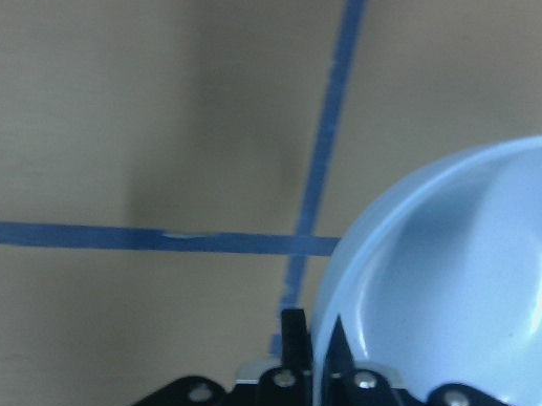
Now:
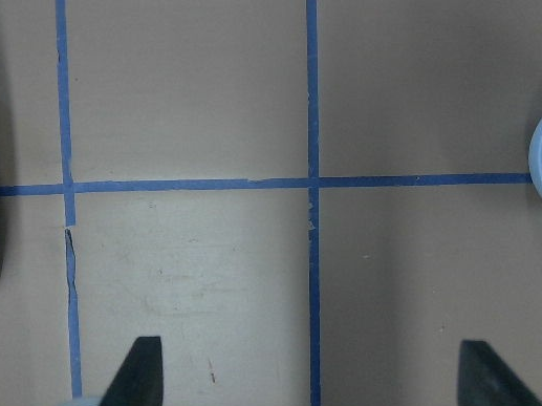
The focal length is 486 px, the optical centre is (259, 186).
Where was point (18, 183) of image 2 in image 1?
out of view
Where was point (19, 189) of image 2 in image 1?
out of view
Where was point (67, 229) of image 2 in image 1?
out of view
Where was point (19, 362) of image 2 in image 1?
out of view
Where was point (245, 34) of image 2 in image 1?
out of view
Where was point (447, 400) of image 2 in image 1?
out of view
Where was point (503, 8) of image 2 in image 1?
out of view
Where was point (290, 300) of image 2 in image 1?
out of view
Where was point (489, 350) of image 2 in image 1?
on the gripper
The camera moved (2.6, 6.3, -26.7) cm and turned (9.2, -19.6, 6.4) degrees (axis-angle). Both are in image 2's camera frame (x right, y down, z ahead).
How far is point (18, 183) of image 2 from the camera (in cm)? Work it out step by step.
Match in image 1: out of view, so can't triangulate
Estimated depth ≈ 48.4 cm
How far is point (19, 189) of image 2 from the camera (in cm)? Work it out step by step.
Match in image 1: out of view, so can't triangulate
Estimated depth ≈ 48.4 cm
